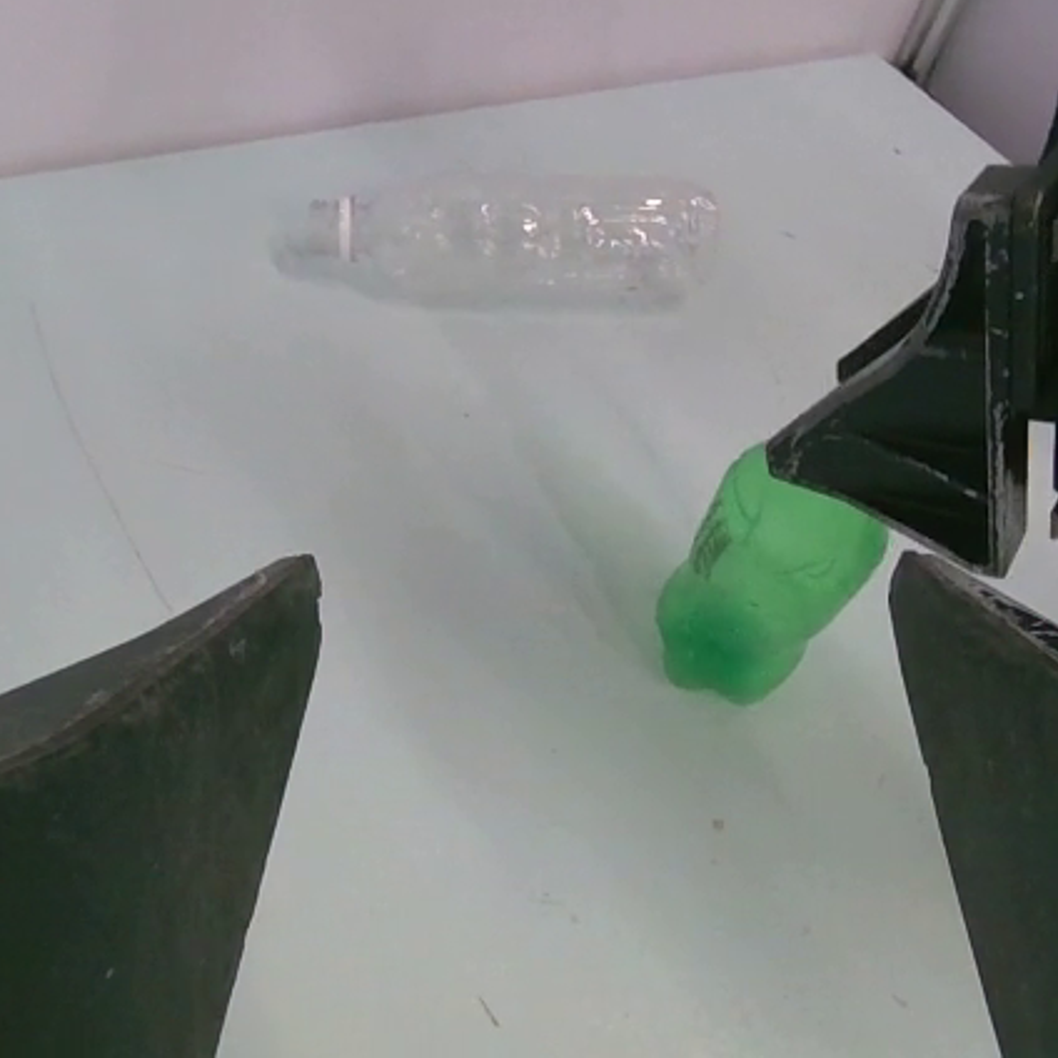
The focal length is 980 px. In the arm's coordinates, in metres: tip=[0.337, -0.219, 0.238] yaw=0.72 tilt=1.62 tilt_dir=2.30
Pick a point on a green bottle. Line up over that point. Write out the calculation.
Green bottle: pixel (784, 552)
Spot straight below the gripper: (464, 983)
Error right in the picture ≈ 0.082 m
Error up in the picture ≈ 0.106 m
Picture right, in the arm's axes = (cos(yaw), sin(yaw)) = (cos(0.72), sin(0.72)) = (0.752, 0.659)
Picture up, in the arm's axes = (-sin(yaw), cos(yaw)) = (-0.659, 0.752)
Move = error right · picture right + error up · picture up = 0.082 · (0.752, 0.659) + 0.106 · (-0.659, 0.752) = (-0.008, 0.134) m
New position = tip + move = (0.337, -0.219) + (-0.008, 0.134) = (0.329, -0.085) m
Distance to move = √((-0.008)² + 0.134²) = 0.134 m
Lined up to begin with (within 0.02 m)? 0.134 ≥ 0.02, so no
